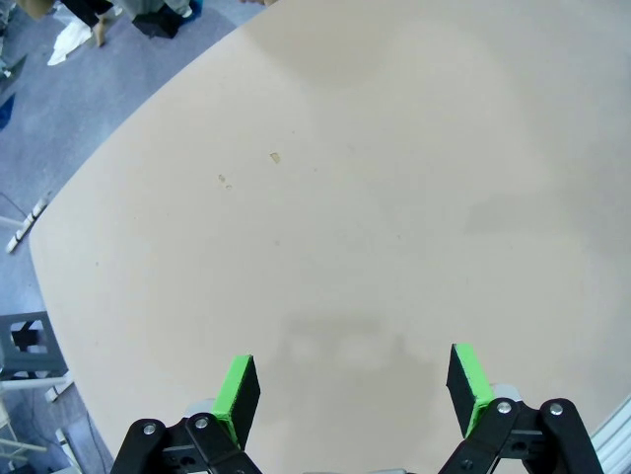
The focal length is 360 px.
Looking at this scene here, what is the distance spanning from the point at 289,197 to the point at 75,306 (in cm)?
30.4

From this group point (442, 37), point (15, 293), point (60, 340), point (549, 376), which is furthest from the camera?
point (15, 293)

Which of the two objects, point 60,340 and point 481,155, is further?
point 60,340

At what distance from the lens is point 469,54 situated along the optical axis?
30.6 centimetres

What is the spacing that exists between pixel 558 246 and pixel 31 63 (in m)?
3.389

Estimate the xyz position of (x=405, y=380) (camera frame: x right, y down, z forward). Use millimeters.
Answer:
(77, 116, 276)

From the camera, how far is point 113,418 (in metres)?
0.335

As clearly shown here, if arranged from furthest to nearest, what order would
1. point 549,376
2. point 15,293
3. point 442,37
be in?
1. point 15,293
2. point 442,37
3. point 549,376

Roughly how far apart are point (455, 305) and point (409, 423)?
0.107 m

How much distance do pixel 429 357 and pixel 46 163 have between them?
2.246 meters

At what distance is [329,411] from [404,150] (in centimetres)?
24.0

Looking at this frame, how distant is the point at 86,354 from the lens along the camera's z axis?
1.170 feet

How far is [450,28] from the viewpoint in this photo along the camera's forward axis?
31.6 centimetres

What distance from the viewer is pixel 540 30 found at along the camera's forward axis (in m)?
0.291

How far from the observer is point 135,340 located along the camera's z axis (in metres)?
0.342

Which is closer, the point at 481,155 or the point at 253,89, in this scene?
the point at 481,155

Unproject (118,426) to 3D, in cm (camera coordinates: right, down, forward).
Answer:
(-22.6, 21.4, 33.2)

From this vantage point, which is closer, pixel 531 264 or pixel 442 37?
pixel 531 264

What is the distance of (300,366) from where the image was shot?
0.298 m

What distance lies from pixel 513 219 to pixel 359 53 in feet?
0.733

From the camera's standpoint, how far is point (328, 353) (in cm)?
29.5

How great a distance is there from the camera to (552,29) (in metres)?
0.288

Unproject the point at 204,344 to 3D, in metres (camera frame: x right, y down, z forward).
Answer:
(-0.105, 0.099, 0.322)
